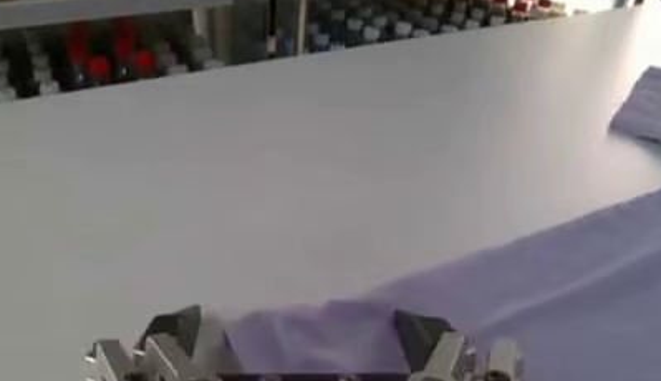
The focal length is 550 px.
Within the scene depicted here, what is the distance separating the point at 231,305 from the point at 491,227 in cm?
14.7

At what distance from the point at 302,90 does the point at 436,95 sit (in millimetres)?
103

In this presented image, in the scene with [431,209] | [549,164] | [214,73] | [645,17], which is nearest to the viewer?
[431,209]

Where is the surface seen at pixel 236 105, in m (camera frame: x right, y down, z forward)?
(-0.068, -0.061, 0.385)

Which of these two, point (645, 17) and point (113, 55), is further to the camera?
point (113, 55)

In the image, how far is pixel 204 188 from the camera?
0.30m

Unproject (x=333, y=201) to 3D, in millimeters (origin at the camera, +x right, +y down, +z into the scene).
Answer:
(1, 6, 305)

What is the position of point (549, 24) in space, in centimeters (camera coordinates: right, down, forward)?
(22.8, -17.5, 60.5)

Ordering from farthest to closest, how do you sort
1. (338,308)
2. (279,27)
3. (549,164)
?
(279,27) > (549,164) > (338,308)

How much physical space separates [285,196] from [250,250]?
50 millimetres

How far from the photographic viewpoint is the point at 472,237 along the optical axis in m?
0.29

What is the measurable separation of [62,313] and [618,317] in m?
0.24

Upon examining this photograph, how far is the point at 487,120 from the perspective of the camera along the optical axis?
1.332ft

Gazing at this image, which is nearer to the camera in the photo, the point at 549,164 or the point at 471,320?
the point at 471,320

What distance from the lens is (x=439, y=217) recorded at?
30.3cm

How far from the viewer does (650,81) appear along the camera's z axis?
0.49m

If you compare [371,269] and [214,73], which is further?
[214,73]

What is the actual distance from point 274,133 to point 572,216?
182 mm

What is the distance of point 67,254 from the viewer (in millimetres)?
245

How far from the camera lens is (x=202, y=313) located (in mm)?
228

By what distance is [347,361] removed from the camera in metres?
0.24

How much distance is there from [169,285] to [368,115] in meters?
0.21

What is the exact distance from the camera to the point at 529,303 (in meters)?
0.26
